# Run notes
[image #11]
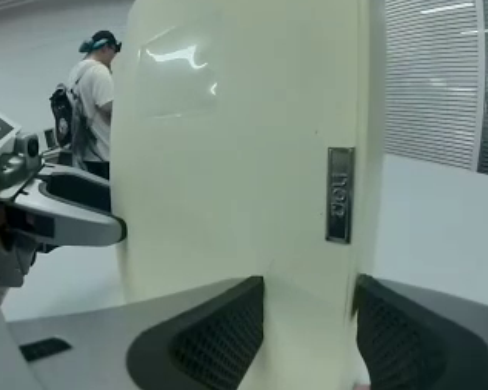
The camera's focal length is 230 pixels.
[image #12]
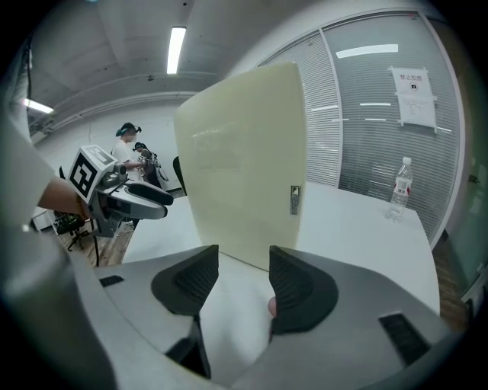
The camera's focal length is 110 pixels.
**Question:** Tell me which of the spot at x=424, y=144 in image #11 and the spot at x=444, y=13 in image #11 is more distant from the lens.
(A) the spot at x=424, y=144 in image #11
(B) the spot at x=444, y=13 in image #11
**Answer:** (A)

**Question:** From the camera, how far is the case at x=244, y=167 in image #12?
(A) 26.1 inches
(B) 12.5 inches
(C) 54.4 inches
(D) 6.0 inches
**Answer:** (D)

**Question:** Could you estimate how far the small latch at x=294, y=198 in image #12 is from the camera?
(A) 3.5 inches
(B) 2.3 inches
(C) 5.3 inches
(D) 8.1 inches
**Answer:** (C)

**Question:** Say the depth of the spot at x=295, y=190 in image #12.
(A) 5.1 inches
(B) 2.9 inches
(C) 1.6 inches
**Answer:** (A)

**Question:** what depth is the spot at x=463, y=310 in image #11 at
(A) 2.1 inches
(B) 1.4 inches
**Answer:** (A)

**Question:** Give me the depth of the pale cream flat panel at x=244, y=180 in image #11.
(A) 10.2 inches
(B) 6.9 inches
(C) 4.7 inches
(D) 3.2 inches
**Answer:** (C)

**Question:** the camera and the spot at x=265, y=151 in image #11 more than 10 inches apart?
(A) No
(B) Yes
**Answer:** (A)

